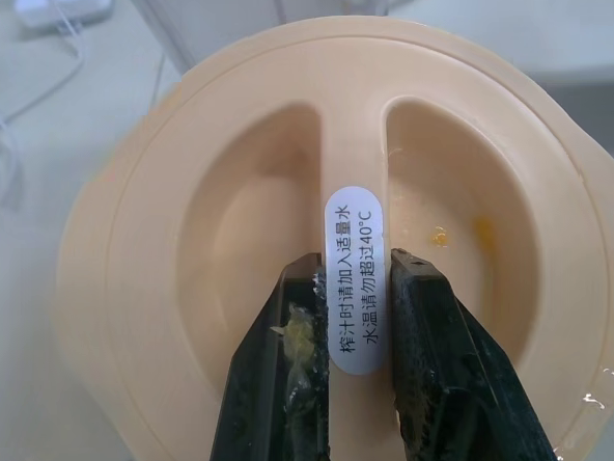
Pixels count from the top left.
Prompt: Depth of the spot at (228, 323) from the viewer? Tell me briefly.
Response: That's 11.4cm.

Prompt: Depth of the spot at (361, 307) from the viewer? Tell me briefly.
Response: That's 8.8cm.

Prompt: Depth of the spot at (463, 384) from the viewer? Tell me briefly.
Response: That's 6.0cm.

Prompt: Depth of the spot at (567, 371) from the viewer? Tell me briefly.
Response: That's 9.1cm.

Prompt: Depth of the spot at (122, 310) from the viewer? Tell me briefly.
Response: That's 10.0cm.

